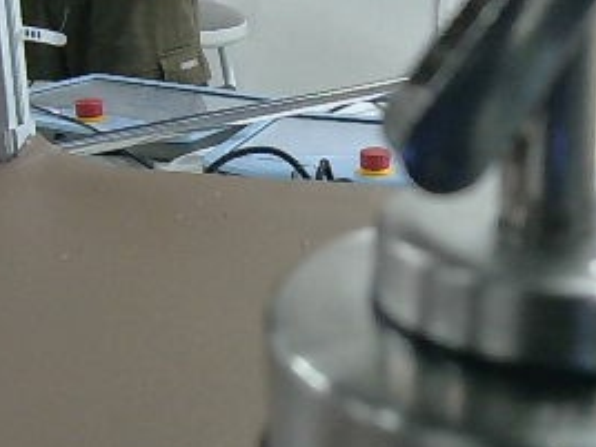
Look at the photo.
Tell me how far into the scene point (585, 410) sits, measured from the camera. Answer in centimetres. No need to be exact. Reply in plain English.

The camera sees point (585, 410) at a depth of 8 centimetres.

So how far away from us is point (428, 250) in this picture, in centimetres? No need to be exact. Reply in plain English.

Measured from the camera, point (428, 250) is 9 centimetres away.

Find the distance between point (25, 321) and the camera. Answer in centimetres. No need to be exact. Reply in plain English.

From where the picture was taken, point (25, 321) is about 48 centimetres away.

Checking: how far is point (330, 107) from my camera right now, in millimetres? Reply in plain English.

Measured from the camera, point (330, 107) is 1099 millimetres away.

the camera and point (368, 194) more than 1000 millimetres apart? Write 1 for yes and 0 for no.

0

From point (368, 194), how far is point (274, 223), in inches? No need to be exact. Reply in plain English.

From point (368, 194) to point (274, 223) it is 3 inches.

